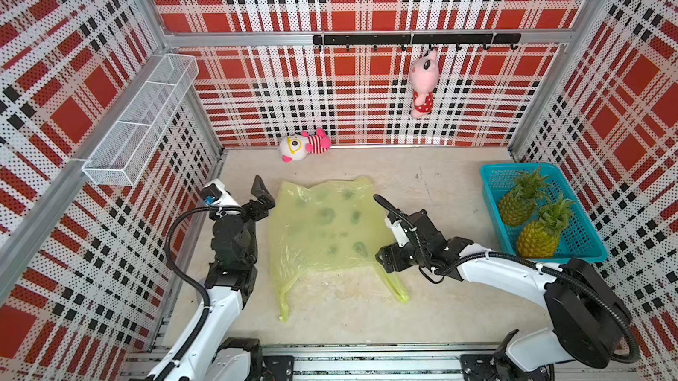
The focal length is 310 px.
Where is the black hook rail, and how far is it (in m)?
(374, 41), 0.899 m
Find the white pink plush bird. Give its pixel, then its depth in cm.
(293, 148), 114.2 cm
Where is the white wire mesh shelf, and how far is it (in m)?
(120, 156), 0.702 m
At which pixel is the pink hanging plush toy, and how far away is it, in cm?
(423, 73), 92.3 cm
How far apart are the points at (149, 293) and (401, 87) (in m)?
0.99
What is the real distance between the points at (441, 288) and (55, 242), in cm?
88.8
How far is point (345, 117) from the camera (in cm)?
118.8
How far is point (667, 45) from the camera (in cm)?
66.7
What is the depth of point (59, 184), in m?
0.58
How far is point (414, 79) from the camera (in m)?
0.94
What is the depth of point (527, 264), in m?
0.52
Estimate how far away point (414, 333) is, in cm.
80.8
